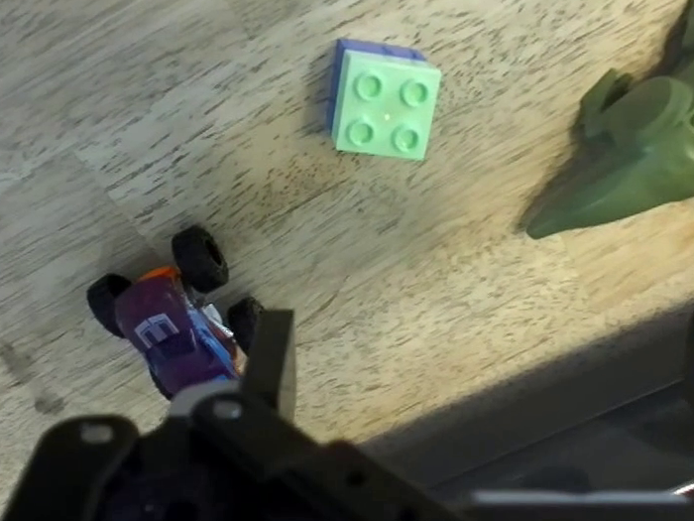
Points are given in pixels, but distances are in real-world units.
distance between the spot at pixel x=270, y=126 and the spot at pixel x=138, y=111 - 0.049 m
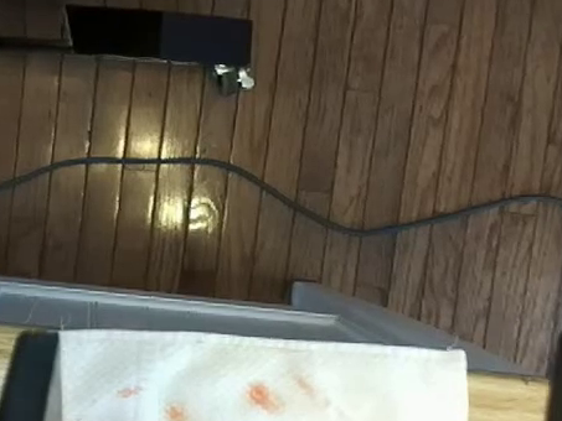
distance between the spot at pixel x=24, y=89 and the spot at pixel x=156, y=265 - 0.350 m
